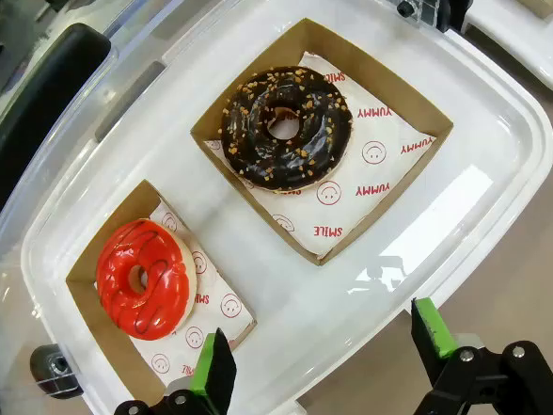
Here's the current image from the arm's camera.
Measured in 3D, the distance from the nut-crumbed chocolate donut at x=286, y=126 to the red-iced donut at x=143, y=279 is 6 inches.
As for pixel x=516, y=303 and pixel x=259, y=8, the farther away is pixel x=259, y=8.
The camera's distance to the nut-crumbed chocolate donut at x=286, y=126 comes out to 10 inches.
Out of pixel x=350, y=7 and pixel x=396, y=324, the one further from the camera is pixel x=350, y=7.
The distance of pixel x=350, y=7 from pixel x=259, y=8 is about 3 inches.
In the real scene, pixel x=396, y=324 and pixel x=408, y=248 are separated by 2 inches, point to point.
From the viewpoint of this photo, the red-iced donut at x=143, y=279 is 10 inches away.
